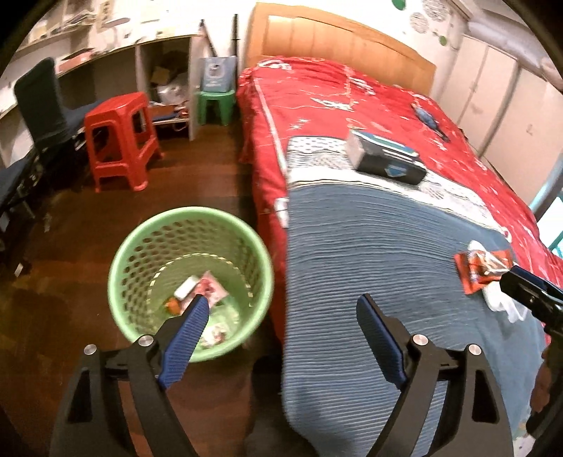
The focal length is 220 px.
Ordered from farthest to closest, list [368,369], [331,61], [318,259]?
[331,61]
[318,259]
[368,369]

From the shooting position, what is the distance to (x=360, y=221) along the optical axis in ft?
0.915

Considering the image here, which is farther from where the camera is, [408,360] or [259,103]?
[259,103]

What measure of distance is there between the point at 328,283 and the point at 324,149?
0.288 m

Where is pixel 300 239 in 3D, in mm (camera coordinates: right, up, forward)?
(25, 0, 281)

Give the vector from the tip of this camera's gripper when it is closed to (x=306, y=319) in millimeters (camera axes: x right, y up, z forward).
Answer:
(28, -51, 91)

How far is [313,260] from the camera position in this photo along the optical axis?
25.8cm

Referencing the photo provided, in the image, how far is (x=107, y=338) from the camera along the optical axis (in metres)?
0.507

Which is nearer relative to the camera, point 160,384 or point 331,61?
point 160,384

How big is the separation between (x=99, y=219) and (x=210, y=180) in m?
0.622

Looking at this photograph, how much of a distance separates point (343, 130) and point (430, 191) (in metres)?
0.268

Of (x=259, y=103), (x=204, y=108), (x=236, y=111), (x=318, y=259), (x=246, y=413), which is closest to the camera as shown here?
(x=318, y=259)

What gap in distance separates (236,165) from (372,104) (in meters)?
0.823

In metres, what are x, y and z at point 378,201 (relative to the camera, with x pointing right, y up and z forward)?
(0.150, 0.058, 0.309)

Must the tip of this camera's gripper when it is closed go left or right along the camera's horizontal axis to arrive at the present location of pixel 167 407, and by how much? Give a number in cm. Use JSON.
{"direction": "left", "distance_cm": 3.2}

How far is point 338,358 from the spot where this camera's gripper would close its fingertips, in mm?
117

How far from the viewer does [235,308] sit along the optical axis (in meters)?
0.496

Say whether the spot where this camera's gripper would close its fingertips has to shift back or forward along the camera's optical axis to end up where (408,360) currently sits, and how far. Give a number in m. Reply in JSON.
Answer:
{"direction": "back", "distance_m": 0.072}

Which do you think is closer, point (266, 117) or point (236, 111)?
point (266, 117)

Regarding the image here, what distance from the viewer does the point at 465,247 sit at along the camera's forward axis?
0.965 feet

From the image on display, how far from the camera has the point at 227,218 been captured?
1.227 feet

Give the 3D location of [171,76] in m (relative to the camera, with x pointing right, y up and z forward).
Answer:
(-0.747, 1.118, 1.026)

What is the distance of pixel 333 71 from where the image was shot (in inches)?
41.50

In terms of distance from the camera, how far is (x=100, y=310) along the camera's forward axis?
0.553m

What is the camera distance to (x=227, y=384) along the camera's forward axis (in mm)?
525

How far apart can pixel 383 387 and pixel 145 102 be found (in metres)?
1.335

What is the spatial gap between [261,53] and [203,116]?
0.658 metres
